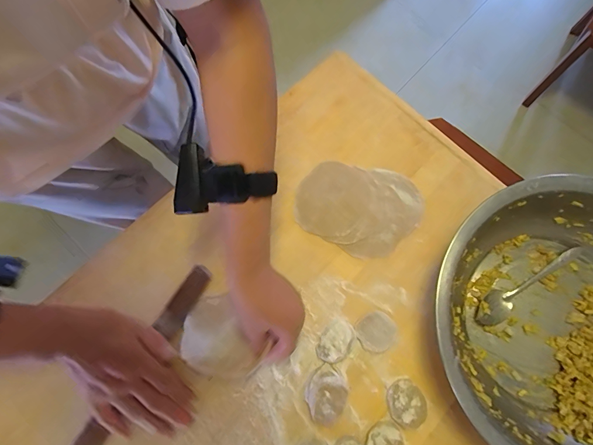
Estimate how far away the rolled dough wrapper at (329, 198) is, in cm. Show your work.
Endpoints: (336, 161), (336, 244)
Real size ≈ 11.2 cm
Apparent size = 244 - 161 = 83 px
Focal length ≈ 350 px
Depth = focal length × real size / apparent size = 350 × 11.2 / 83 = 47.2 cm
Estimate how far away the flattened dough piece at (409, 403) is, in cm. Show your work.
Endpoints: (406, 377), (406, 429)
Real size ≈ 5.9 cm
Apparent size = 429 - 377 = 52 px
Depth = focal length × real size / apparent size = 350 × 5.9 / 52 = 39.7 cm
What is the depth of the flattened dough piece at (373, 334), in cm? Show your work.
Endpoints: (376, 310), (376, 353)
Real size ≈ 5.2 cm
Apparent size = 353 - 310 = 43 px
Depth = focal length × real size / apparent size = 350 × 5.2 / 43 = 42.3 cm
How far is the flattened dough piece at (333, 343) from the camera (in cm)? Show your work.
Endpoints: (346, 320), (325, 362)
Real size ≈ 5.6 cm
Apparent size = √((346 - 325)² + (362 - 320)²) = 47 px
Depth = focal length × real size / apparent size = 350 × 5.6 / 47 = 41.7 cm
